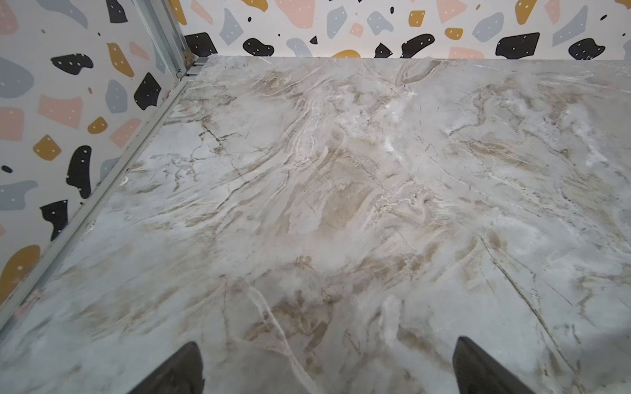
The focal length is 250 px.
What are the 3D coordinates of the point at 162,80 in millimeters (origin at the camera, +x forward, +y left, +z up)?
(389, 224, 160)

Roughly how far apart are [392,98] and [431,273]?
206 millimetres

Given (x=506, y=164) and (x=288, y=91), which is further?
(x=288, y=91)

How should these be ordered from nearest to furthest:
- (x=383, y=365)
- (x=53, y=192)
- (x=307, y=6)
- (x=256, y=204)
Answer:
(x=383, y=365) < (x=256, y=204) < (x=53, y=192) < (x=307, y=6)

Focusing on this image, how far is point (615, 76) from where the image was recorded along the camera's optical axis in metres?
0.30

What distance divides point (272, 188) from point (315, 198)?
40mm

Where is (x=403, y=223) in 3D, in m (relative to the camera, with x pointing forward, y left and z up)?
(0.195, -0.070, -0.020)

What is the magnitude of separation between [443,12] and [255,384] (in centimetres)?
45.0

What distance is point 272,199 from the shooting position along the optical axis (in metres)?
0.22

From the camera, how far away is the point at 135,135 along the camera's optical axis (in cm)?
34.6

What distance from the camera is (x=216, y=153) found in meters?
0.26

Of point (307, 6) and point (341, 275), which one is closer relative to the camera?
point (341, 275)

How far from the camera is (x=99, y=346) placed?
6.33 inches

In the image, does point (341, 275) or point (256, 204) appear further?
point (256, 204)

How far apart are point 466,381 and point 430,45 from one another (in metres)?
0.42

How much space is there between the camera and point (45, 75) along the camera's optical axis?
269 millimetres

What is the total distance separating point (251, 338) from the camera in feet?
0.51

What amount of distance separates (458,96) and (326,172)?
195mm

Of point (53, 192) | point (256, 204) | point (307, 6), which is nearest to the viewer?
point (256, 204)

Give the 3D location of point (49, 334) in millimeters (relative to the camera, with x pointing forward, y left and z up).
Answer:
(168, 169, -83)

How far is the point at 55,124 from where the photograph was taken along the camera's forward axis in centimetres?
27.6

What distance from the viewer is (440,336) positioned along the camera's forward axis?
0.482 ft

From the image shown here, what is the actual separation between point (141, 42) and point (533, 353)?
52.0 centimetres
